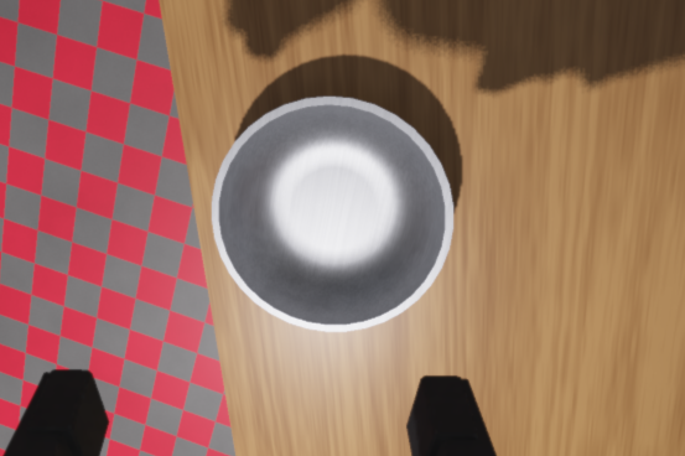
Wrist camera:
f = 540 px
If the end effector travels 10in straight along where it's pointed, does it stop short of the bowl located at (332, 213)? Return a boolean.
False

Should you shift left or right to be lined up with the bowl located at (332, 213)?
right

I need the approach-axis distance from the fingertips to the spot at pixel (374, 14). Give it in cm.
15.7

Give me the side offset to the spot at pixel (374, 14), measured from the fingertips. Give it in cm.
4.1 to the right

